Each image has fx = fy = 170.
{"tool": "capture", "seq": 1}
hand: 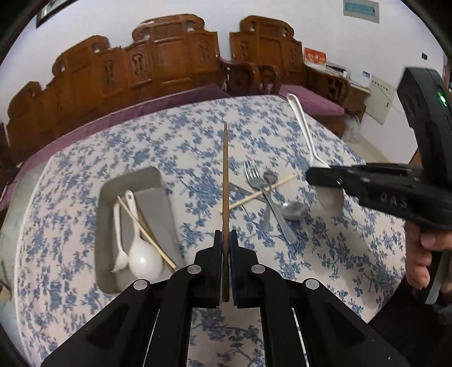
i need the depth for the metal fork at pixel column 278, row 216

Around 28.5 cm.

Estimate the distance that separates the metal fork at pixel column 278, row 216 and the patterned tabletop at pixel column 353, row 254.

Somewhere around 16.0 cm.

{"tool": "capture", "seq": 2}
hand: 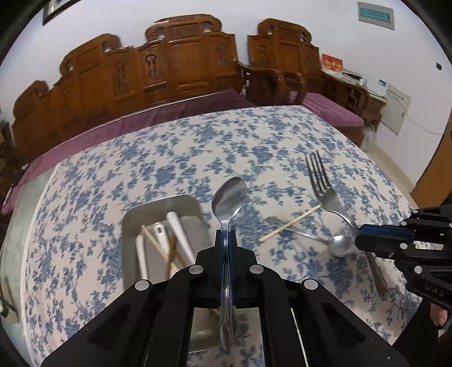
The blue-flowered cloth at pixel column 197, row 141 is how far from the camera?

It's 45.0 cm away.

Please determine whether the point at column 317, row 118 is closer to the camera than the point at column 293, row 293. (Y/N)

N

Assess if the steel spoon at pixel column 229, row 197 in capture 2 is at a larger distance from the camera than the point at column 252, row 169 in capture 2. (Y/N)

N

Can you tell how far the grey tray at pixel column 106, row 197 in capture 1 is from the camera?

The depth is 27.1 cm.

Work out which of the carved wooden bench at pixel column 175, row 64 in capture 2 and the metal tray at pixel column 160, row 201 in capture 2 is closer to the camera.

Going with the metal tray.

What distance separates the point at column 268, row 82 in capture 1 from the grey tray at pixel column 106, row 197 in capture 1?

I'd say 99.7 cm.

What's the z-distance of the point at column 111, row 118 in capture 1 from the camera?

Somewhere near 86.7 cm.

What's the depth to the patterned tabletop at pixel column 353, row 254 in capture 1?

That's 22.8 cm.

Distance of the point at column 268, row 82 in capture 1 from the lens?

About 84.9 cm from the camera.

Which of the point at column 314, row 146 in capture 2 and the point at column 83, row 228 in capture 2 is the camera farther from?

Looks like the point at column 314, row 146 in capture 2.

